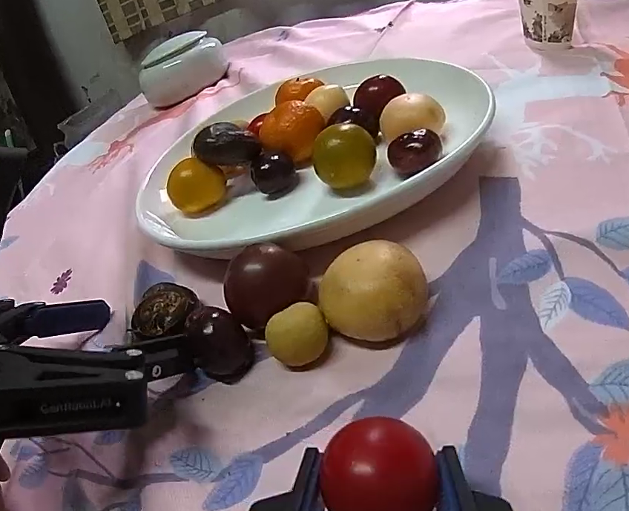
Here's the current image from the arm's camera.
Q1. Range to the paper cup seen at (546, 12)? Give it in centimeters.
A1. 37.6

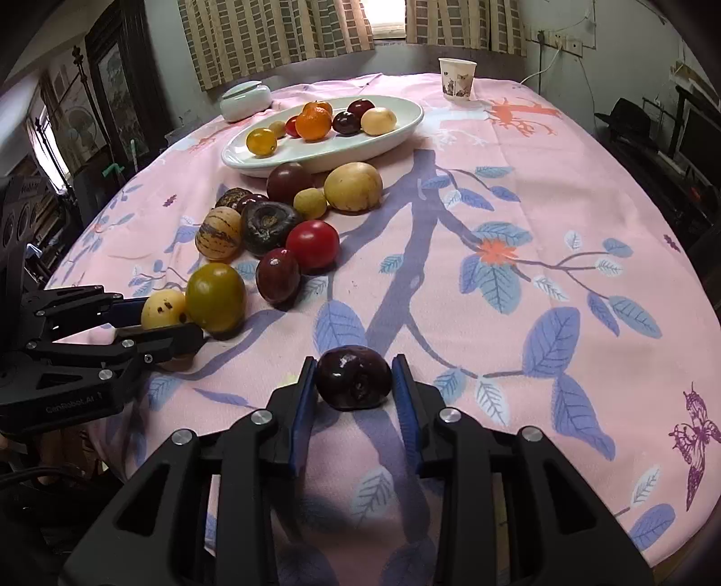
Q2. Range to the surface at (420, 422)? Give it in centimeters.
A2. 7.4

